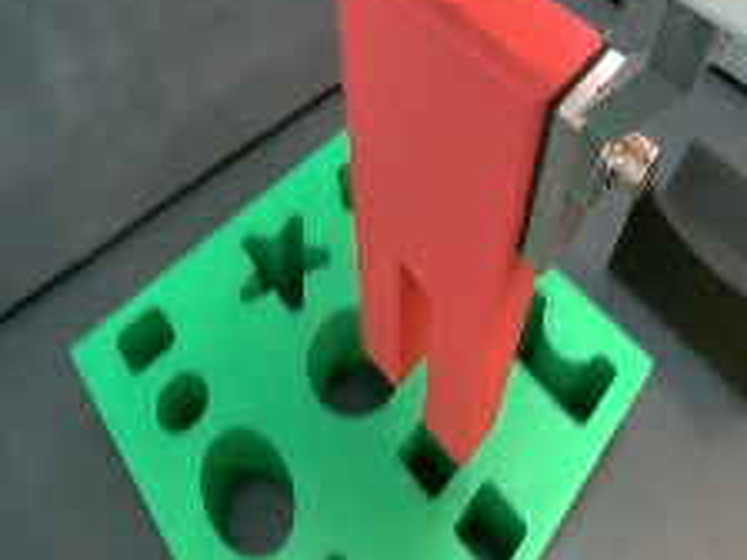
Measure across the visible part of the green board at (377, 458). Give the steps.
Physical size ≈ 24.1 cm
Edge pixels: (131, 302), (534, 558)
Apparent size = √((534 − 131)² + (558 − 302)²) = 477 px
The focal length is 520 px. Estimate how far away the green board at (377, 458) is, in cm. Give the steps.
Depth = focal length × physical size / apparent size = 520 × 24.1 / 477 = 26.3 cm
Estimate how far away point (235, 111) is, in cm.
41.7
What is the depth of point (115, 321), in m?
0.294
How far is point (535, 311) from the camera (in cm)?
32.4
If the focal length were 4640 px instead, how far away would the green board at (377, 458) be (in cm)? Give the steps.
Depth = focal length × physical size / apparent size = 4640 × 24.1 / 477 = 234.4 cm
